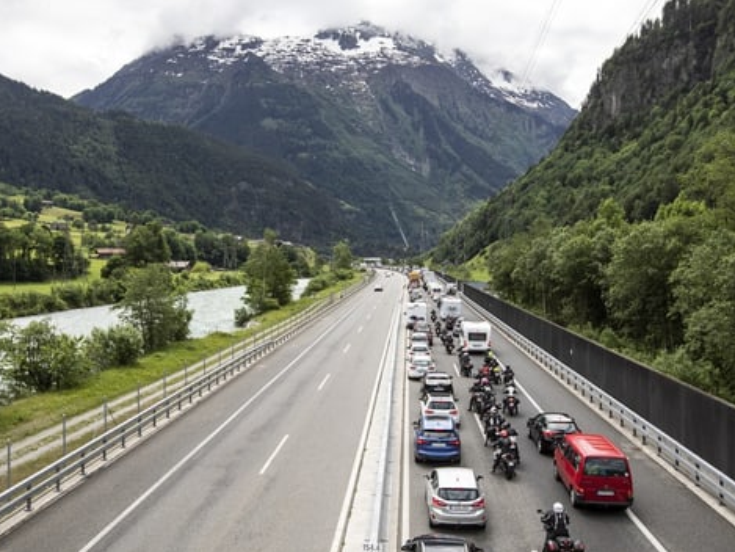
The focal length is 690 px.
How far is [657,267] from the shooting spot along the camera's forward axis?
137 ft

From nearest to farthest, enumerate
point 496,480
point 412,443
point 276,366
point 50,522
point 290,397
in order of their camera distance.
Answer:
1. point 50,522
2. point 496,480
3. point 412,443
4. point 290,397
5. point 276,366

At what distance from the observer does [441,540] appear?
42.2 feet

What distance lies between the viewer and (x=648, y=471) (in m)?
21.5

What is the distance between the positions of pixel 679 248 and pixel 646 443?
20.3m

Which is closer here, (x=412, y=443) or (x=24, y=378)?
(x=412, y=443)

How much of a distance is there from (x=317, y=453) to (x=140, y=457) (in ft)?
19.1

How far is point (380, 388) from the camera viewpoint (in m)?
35.6

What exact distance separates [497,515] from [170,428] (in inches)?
571

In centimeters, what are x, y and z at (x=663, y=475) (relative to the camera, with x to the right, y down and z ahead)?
(904, 610, 2100)

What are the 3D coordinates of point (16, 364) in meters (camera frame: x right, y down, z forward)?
(-19.16, 4.83, 37.35)

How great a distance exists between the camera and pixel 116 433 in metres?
23.0

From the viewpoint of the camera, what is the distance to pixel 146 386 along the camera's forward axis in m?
38.0

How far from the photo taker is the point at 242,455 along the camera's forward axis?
22.6m

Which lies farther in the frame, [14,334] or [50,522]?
[14,334]

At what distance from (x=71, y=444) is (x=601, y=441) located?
1797cm

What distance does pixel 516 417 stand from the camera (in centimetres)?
2898

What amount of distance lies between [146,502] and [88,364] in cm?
2630

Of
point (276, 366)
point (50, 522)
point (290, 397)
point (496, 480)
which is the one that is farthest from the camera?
point (276, 366)

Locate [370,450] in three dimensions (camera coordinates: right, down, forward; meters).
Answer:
(0.10, 5.82, 22.85)

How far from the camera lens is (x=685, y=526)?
1666 cm

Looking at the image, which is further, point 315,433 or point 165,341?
point 165,341

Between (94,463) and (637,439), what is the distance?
19070 mm
